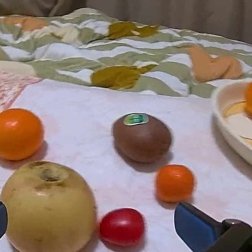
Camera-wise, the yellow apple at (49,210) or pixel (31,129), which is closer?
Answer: the yellow apple at (49,210)
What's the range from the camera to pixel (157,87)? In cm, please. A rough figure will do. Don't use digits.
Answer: seventy-one centimetres
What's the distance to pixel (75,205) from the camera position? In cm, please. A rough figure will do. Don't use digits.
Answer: eighteen centimetres
